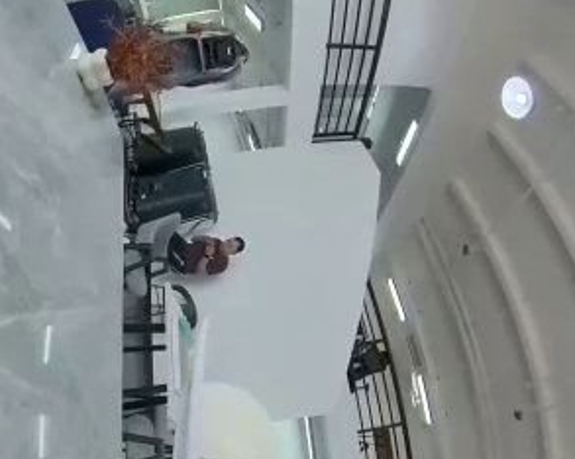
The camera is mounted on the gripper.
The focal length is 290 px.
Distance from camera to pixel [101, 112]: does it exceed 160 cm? no
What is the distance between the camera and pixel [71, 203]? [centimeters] Estimated at 49.1 cm.
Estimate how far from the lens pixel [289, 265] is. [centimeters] 365.8 cm from the camera.
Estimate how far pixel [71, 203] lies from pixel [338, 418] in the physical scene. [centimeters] approx 462.8 cm
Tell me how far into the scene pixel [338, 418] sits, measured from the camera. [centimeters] About 395.8 cm from the camera.
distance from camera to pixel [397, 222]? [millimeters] Estimated at 7206 mm.
